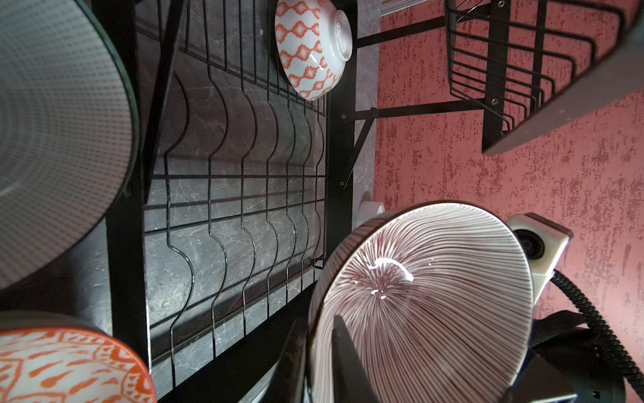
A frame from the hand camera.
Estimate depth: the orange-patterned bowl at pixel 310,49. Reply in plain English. From the lens, the orange-patterned bowl at pixel 310,49 is about 250 millimetres away.
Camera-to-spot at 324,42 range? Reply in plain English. Measured from the camera, the spot at 324,42 is 254 millimetres away.
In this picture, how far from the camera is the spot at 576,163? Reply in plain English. The camera is separated from the spot at 576,163 by 500 millimetres.
